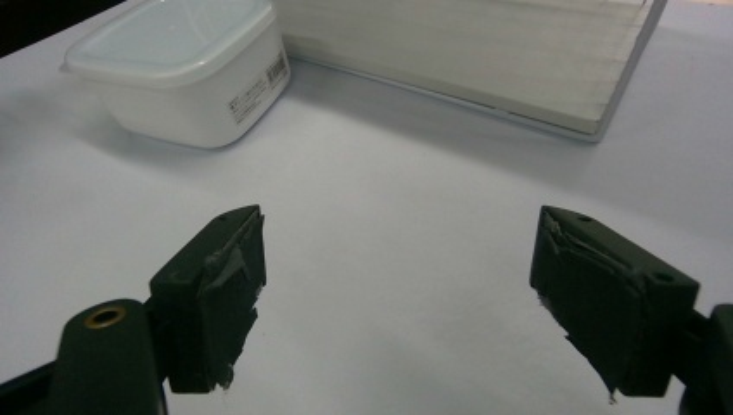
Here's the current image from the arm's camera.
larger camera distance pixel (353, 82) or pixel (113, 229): pixel (353, 82)
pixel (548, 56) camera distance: 10.2 inches
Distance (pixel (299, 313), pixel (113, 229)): 5.4 inches
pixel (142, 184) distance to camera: 9.9 inches
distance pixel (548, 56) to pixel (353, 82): 5.6 inches
